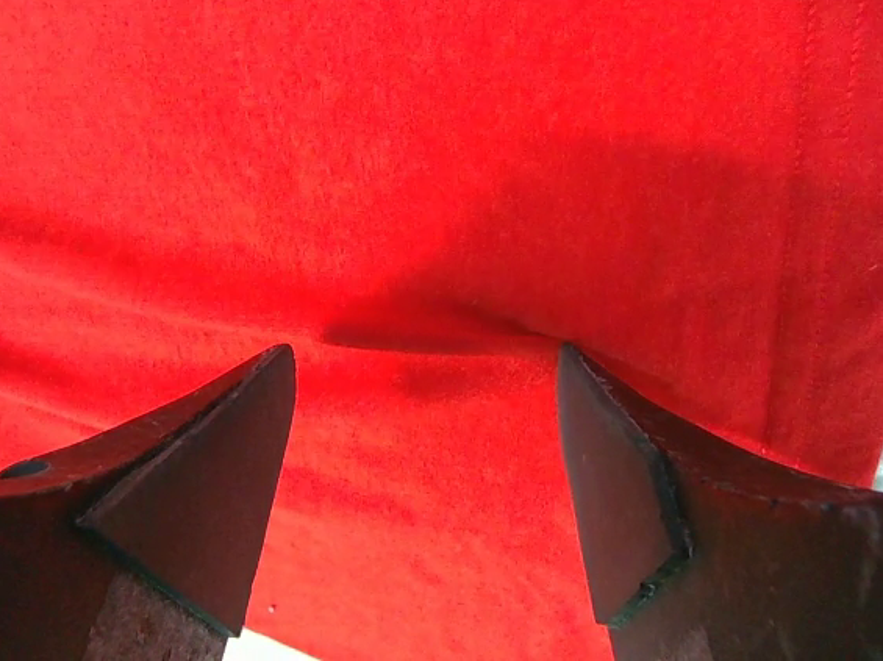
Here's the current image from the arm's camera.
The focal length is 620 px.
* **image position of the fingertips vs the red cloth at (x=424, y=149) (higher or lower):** lower
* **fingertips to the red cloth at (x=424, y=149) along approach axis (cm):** 3
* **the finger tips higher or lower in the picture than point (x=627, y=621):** higher
